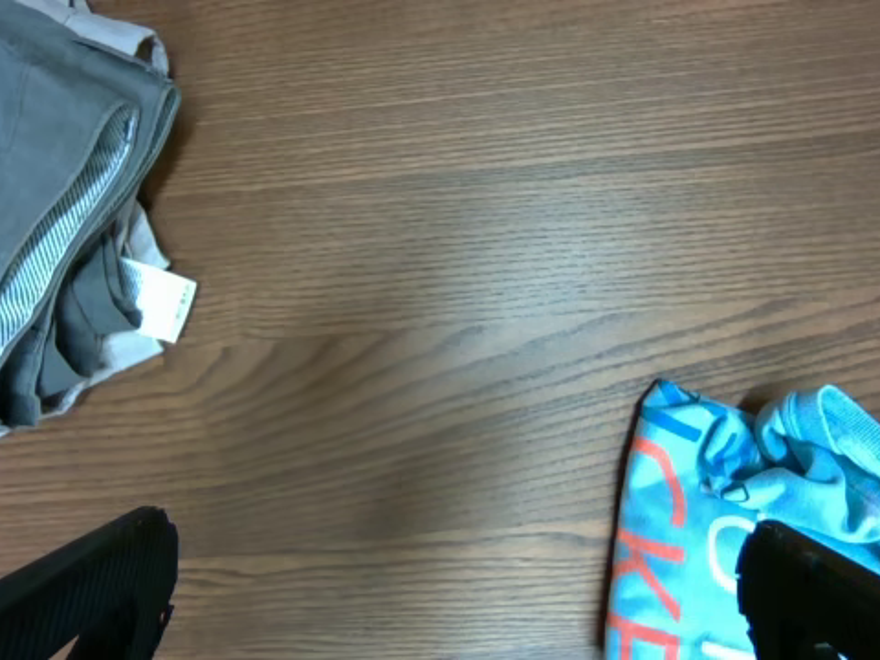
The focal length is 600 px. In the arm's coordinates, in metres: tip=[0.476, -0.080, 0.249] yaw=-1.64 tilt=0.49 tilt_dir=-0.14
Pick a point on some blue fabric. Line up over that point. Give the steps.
Blue fabric: pixel (803, 466)
Spot straight below the gripper: (445, 403)
Error right in the image ≈ 0.188 m
Error up in the image ≈ -0.029 m
Image right, in the arm's axes = (cos(yaw), sin(yaw)) = (cos(-1.64), sin(-1.64)) = (-0.069, -0.998)
Image up, in the arm's axes = (-sin(yaw), cos(yaw)) = (0.998, -0.069)
Move = error right × image right + error up × image up = 0.188 × (-0.069, -0.998) + (-0.029) × (0.998, -0.069) = (-0.042, -0.186) m
New position = tip + move = (0.476, -0.080) + (-0.042, -0.186) = (0.434, -0.266) m
Length of the move = √((-0.042)² + (-0.186)²) = 0.191 m
Lined up before the move (within 0.02 m)? 0.191 ≥ 0.02, so no
